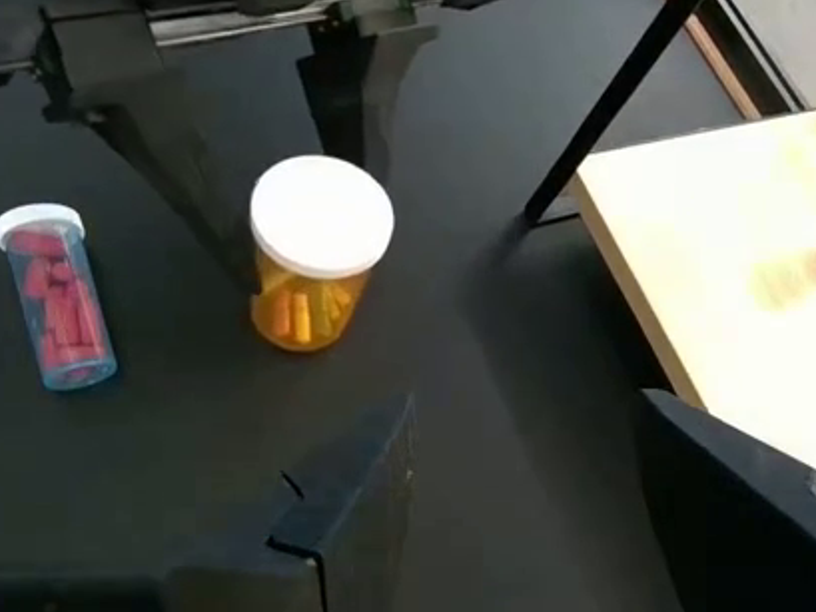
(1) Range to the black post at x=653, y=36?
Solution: Approx. 22.4 centimeters.
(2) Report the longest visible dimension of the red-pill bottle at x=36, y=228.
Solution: Approx. 6.5 centimeters.
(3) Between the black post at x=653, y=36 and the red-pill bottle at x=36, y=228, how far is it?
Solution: Approx. 22.3 centimeters.
